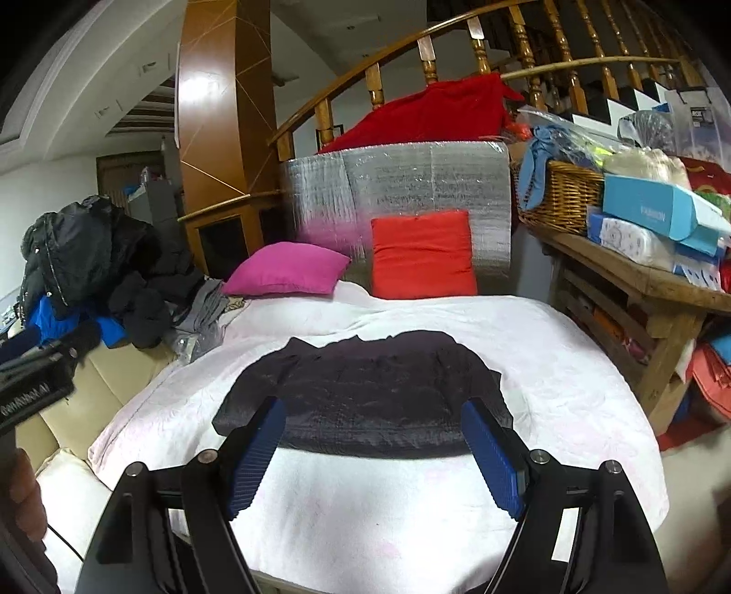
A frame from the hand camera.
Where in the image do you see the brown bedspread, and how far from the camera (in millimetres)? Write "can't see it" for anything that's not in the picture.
can't see it
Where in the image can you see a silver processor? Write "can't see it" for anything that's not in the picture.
can't see it
Depth to the silver foil panel, please. In millimetres, please. A rough figure will do. Write "can't see it" for anything that's not in the picture.
1040 mm.
Could you estimate how far the red pillow located at x=422, y=254 is from the camera in millimetres? A rough figure will do. Write "can't see it" for anything that's not in the picture.
1028 mm.
At which pixel can you see a dark garment, and how far away, in millimetres? Write "can't see it" for anything that's not in the picture.
x=365, y=392, 496 mm
Find a blue cloth. Give the pixel, then the depth in millimetres. Write "can't see it" for anything that's not in the picture.
x=534, y=168, 629 mm
Estimate depth: the spot at x=265, y=481. In millimetres, please. A rough figure will do.
360 mm.
